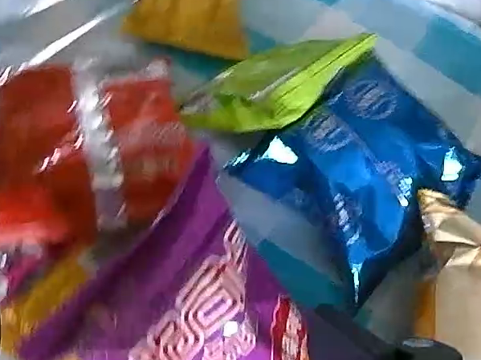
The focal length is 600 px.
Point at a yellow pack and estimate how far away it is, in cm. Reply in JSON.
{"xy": [188, 6], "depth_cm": 31.5}
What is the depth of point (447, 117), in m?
0.298
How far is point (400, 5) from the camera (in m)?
0.356
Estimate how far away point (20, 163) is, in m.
0.219
